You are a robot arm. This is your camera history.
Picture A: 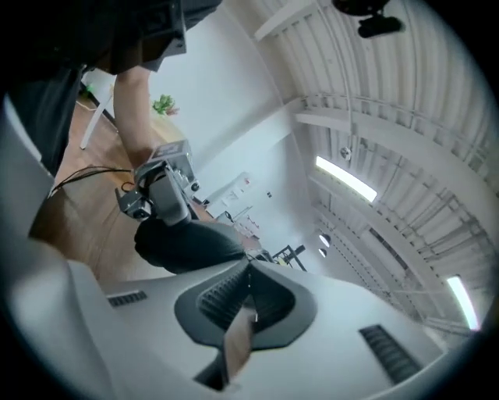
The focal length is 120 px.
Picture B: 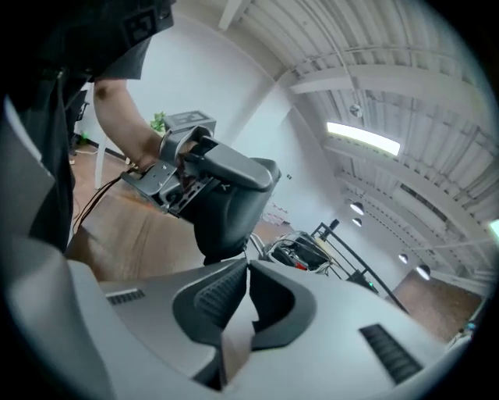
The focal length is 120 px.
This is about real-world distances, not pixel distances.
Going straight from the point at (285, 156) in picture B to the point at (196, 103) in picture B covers 2.24 m.
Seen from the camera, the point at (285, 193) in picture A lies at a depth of 3.46 m.
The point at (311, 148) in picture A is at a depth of 2.78 m.
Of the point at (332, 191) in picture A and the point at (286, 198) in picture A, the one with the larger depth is the point at (286, 198) in picture A.
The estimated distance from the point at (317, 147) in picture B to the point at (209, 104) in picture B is 3.00 m.
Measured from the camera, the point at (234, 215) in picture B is 0.14 m away.
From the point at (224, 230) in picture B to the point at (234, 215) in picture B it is 0.02 m.
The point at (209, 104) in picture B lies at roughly 1.68 m from the camera.
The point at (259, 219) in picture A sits 3.72 m from the camera.
